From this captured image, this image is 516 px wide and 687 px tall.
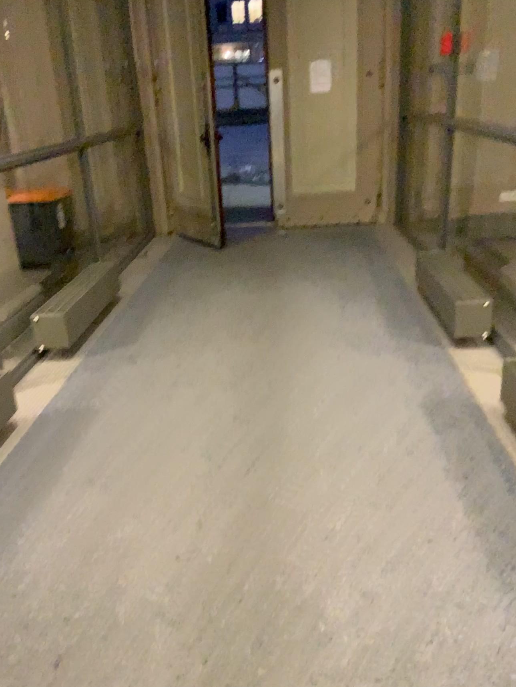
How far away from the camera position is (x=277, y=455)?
260 centimetres

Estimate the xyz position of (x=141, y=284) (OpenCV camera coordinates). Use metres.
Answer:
(-0.89, -0.45, 4.86)

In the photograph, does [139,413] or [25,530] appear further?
[139,413]

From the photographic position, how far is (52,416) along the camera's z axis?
3.00 metres

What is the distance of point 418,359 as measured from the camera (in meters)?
3.39

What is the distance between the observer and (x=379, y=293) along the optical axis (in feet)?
14.4

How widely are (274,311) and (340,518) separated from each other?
2109mm

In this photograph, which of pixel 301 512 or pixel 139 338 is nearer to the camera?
pixel 301 512

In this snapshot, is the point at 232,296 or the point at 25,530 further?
the point at 232,296

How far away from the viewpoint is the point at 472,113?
181 inches

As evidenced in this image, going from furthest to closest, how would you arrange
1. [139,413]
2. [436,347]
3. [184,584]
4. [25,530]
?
[436,347] > [139,413] > [25,530] > [184,584]

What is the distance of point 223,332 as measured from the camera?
3861 millimetres

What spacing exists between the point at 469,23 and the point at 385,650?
13.9 ft

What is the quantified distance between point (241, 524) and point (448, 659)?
80 centimetres

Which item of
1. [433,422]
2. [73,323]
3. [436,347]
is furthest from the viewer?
[73,323]

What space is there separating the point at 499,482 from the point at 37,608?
1628 millimetres

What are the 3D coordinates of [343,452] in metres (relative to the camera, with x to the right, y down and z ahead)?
(0.35, 0.44, 2.60)

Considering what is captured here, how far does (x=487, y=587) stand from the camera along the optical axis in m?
1.88

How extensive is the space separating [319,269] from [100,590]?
343 cm

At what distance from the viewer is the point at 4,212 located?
3341 mm

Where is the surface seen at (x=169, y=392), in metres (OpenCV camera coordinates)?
(-0.44, 0.24, 3.16)

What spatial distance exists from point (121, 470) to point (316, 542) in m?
0.88

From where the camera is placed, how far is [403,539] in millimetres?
2101
